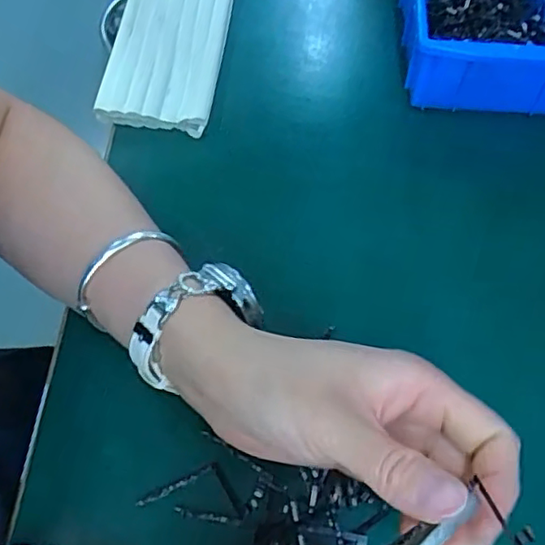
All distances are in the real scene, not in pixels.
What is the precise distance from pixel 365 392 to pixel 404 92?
11.16 inches

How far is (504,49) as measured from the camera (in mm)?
378

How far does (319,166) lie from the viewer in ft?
1.36

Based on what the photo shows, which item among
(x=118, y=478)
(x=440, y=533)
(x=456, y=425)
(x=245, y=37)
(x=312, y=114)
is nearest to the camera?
(x=440, y=533)

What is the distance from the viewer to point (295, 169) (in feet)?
1.36

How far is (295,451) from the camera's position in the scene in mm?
229

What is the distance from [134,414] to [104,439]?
19mm

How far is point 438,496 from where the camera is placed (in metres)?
0.19

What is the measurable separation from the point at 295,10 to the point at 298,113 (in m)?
0.12

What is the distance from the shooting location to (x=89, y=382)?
0.33 metres

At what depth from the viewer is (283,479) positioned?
303 mm

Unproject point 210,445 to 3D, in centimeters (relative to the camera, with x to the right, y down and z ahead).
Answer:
(-3.2, 9.0, 31.4)

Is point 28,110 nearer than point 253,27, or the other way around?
point 28,110

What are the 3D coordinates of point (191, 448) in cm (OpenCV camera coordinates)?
(-4.2, 9.2, 31.3)

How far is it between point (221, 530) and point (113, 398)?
0.09 m

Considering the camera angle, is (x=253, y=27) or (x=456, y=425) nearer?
(x=456, y=425)

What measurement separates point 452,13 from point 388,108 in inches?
3.78

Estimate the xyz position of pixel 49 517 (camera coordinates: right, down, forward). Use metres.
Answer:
(-0.107, 0.118, 0.293)

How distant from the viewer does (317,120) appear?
0.44 metres

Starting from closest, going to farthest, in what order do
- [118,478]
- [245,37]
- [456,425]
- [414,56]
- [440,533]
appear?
[440,533] < [456,425] < [118,478] < [414,56] < [245,37]

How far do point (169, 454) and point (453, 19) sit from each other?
14.57 inches

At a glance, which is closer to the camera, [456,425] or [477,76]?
[456,425]

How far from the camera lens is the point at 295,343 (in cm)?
25.2
